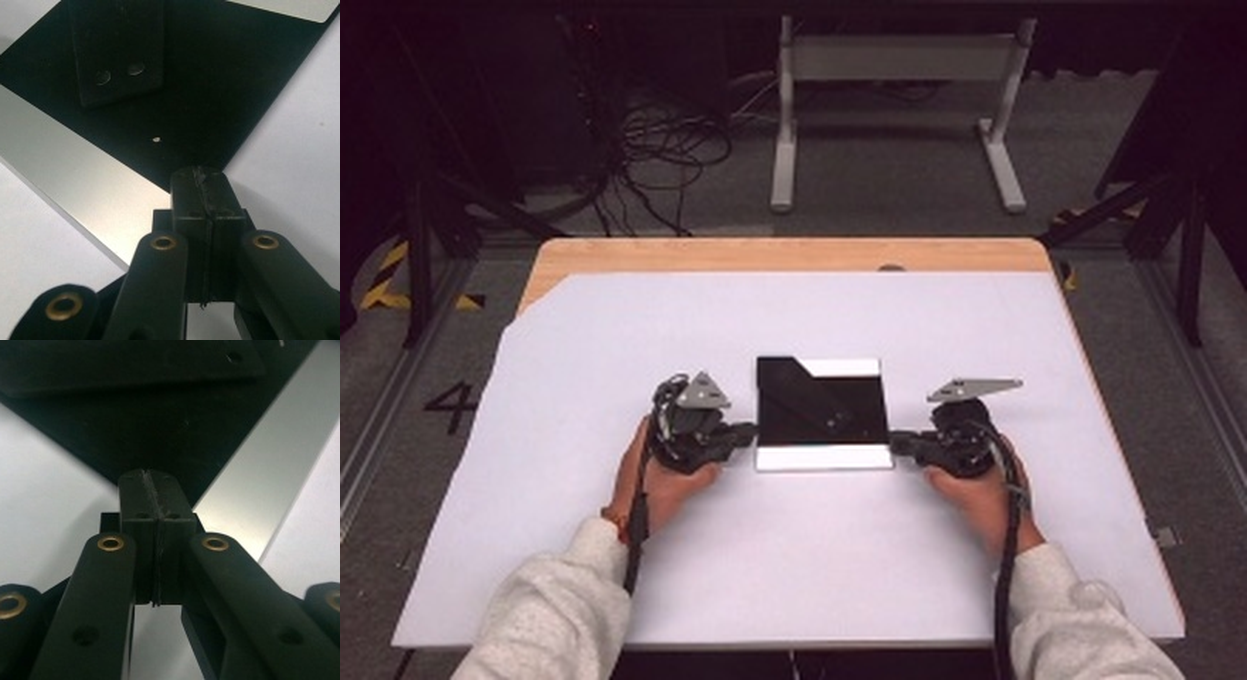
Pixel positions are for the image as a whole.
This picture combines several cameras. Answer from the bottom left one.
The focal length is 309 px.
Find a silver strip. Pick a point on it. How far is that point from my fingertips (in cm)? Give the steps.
Where the fingertips would meet: pixel (139, 496), depth ≈ 10.8 cm
Silver strip: pixel (279, 461), depth ≈ 13.8 cm
Ahead = object depth - fingertip depth = 13.8 - 10.8 = 3.0 cm
Right of the fingertips ≈ 6.4 cm
Down from the fingertips ≈ -1.7 cm
Distance = sqrt(ahead^2 + right^2 + down^2) = sqrt(3.0^2 + 6.4^2 + (-1.7)^2) = 7.3 cm
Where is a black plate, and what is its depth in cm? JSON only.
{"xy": [138, 425], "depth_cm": 12.1}
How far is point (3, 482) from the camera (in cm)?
11.7
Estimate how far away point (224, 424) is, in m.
0.133
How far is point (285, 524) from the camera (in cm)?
12.3
